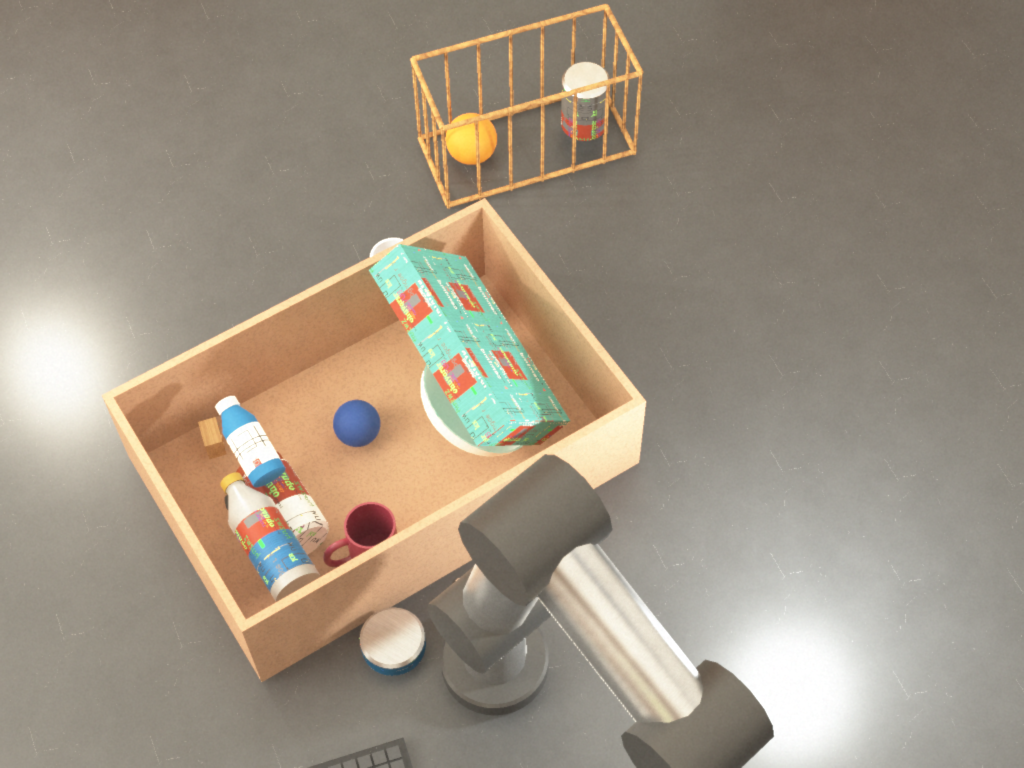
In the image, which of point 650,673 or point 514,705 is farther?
point 514,705

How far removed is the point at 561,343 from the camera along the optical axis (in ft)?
7.60

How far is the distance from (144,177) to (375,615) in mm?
857

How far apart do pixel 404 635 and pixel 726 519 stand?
1.553 feet

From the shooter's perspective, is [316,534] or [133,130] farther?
[133,130]

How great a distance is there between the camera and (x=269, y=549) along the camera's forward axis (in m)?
2.10

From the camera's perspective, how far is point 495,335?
222.8 centimetres

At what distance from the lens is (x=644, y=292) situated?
2458 mm

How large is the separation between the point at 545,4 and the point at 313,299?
0.79 meters

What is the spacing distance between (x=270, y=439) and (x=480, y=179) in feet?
1.71

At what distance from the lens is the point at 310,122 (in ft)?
8.65

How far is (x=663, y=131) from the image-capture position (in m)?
2.62

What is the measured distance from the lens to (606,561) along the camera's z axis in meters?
1.67

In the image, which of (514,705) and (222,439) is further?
(222,439)

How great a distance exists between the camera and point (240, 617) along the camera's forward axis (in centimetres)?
201.3

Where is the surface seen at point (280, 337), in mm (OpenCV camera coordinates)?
(-323, -65, 2293)

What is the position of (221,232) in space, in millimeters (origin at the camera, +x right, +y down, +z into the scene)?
(-447, -233, 2526)

